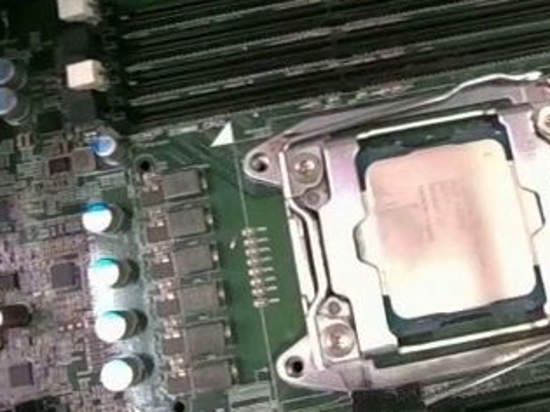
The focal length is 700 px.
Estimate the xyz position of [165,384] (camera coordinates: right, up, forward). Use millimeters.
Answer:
(-29, -47, 192)

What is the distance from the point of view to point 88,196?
0.201 m

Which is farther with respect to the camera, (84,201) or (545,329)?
(84,201)

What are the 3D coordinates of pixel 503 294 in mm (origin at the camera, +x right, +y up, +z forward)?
(59, -23, 177)

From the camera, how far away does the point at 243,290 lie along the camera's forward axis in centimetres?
19.2

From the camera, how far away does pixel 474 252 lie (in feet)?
0.588

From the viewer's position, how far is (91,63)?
0.185 m

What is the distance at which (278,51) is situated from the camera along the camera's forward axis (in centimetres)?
19.6

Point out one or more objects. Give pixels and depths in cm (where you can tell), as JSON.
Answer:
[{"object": "chip", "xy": [442, 227], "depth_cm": 18.1}, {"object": "thin wire lever", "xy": [510, 365]}, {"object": "cover", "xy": [320, 182], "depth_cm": 18.9}]

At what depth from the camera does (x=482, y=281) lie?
0.178m

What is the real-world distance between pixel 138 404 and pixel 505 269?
0.103 m

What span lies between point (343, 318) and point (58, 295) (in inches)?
3.07

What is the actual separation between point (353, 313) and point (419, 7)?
8.9 cm

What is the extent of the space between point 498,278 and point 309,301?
0.050m

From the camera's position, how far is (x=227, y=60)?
0.197m

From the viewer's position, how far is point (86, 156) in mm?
200
